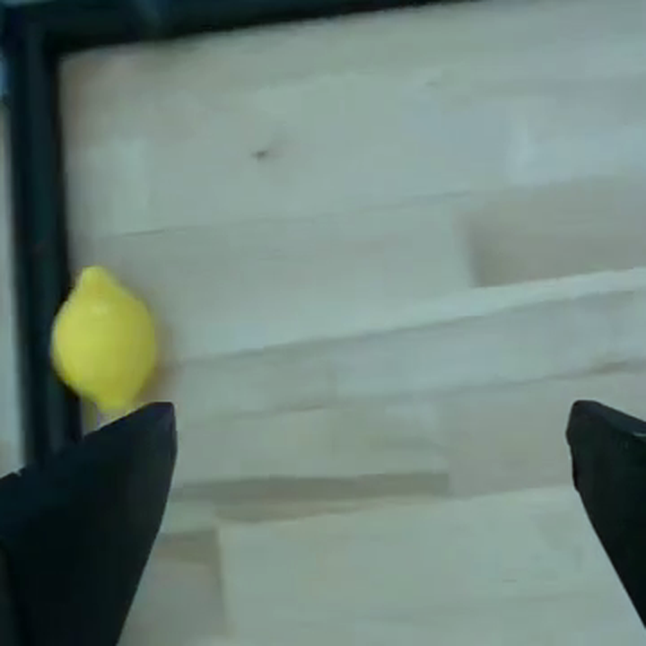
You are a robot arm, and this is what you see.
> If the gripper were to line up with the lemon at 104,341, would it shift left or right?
left
